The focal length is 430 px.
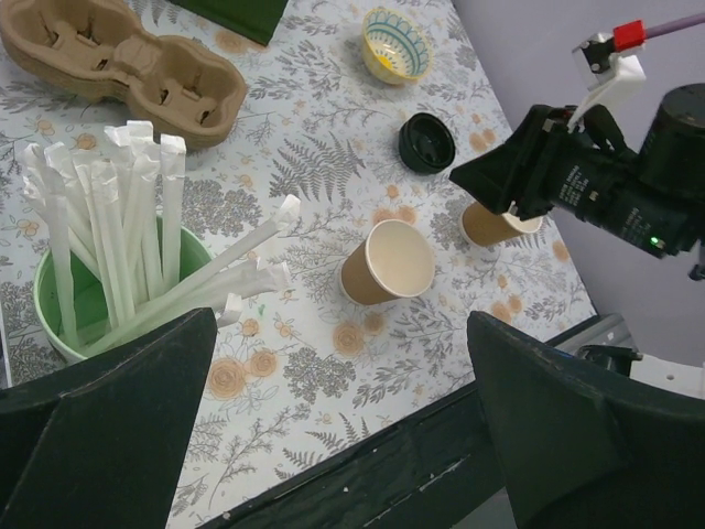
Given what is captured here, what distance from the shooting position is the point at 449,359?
56.5cm

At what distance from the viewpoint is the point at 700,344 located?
686 mm

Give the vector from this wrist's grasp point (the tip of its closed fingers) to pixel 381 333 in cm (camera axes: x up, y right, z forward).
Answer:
(-6.1, 4.7, 37.8)

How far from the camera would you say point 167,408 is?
11.2 centimetres

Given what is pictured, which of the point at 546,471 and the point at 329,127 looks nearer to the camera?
the point at 546,471

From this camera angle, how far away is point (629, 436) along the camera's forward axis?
0.212 ft

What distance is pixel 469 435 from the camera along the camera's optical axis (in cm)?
54.2

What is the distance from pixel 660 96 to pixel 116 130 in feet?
2.462

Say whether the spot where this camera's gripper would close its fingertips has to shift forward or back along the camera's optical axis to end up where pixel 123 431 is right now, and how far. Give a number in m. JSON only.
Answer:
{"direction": "back", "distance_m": 0.060}

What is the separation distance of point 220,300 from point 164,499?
0.167 metres

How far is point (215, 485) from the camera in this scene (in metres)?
0.391

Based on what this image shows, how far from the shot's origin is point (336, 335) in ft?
1.635

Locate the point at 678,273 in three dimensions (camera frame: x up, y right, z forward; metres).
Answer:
(-0.009, 0.536, 0.684)

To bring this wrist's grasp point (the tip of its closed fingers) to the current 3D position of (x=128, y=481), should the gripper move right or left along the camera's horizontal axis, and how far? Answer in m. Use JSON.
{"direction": "left", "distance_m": 0.045}

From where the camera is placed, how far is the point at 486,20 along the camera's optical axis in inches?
33.41

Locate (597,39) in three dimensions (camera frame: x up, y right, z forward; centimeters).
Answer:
(17.5, 19.3, 32.5)

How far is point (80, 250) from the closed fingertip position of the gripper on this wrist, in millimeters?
204

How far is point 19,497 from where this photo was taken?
0.063 meters

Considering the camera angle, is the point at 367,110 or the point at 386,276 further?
the point at 367,110

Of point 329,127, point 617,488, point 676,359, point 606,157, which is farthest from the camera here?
point 676,359

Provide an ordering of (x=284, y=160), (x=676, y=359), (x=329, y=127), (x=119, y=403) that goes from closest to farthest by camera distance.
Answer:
1. (x=119, y=403)
2. (x=284, y=160)
3. (x=329, y=127)
4. (x=676, y=359)

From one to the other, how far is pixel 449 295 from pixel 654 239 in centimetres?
29.9

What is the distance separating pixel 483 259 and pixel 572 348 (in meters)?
0.214

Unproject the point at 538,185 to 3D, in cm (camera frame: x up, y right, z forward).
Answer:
(7.2, 16.9, 37.4)

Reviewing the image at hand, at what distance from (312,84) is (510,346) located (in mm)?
574

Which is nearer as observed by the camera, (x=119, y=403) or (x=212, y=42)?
(x=119, y=403)

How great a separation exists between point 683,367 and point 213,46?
66.2 cm
